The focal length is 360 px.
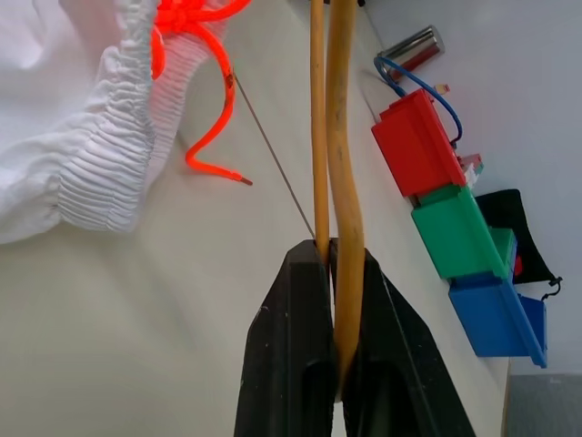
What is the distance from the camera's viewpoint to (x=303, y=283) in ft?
0.227

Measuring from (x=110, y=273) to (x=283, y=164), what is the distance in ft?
0.531

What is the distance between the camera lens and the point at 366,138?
43.4 cm

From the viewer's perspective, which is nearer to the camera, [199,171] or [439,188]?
[199,171]

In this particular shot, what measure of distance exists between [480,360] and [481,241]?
0.601 feet

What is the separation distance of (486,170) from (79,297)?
1.934ft

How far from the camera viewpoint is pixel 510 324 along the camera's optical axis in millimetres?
442

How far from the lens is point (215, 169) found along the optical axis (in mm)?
219

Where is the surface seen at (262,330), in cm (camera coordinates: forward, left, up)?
(6.3, 0.5, -2.0)

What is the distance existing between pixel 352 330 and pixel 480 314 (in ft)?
1.557

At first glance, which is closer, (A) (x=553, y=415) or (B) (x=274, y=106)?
(B) (x=274, y=106)

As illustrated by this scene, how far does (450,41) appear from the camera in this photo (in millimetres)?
537

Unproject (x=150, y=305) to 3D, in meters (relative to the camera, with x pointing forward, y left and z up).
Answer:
(0.167, 0.064, -0.041)

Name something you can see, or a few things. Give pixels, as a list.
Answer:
- wire hanger [338, 137]
- orange drawstring [229, 97]

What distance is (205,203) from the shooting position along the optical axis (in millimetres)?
209

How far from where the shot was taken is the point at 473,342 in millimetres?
478

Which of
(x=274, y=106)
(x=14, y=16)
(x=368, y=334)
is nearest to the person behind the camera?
(x=368, y=334)

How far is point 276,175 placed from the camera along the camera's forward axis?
272 millimetres
